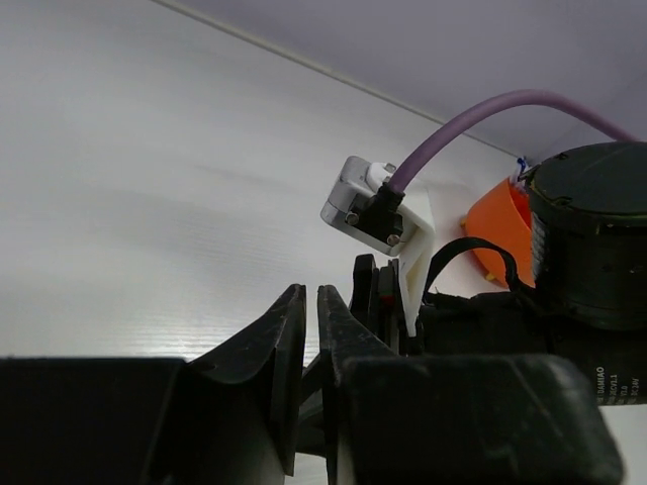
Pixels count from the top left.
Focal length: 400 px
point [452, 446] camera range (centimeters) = 3.0
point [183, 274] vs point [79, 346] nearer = point [79, 346]
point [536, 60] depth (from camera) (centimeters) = 70.1
